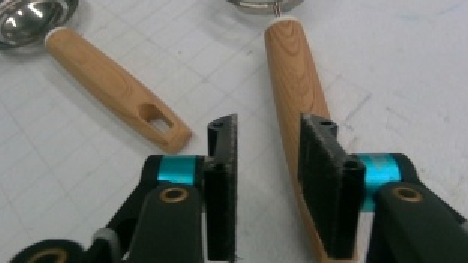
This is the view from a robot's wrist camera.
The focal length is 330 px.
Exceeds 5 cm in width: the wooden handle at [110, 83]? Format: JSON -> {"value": false}
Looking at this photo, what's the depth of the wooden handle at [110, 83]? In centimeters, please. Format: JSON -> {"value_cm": 17.5}
